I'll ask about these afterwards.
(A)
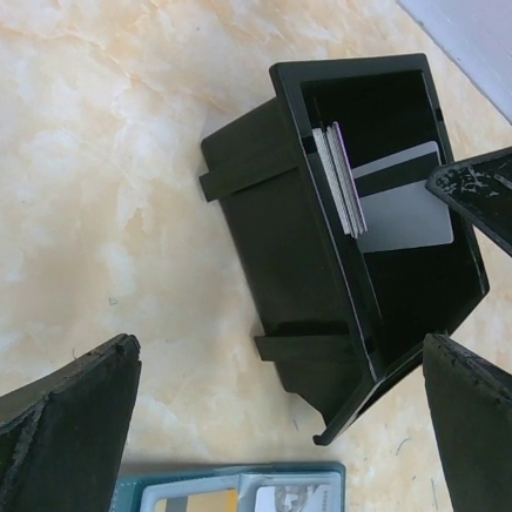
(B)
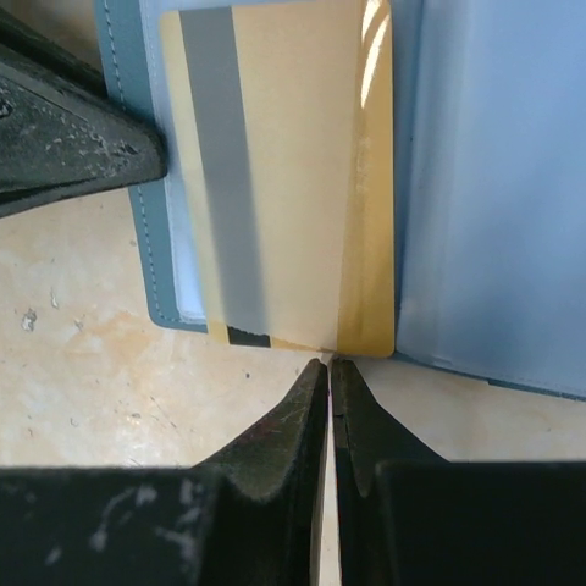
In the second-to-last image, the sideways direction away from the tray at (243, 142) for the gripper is right.
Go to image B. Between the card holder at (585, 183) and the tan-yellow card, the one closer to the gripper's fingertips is the tan-yellow card.
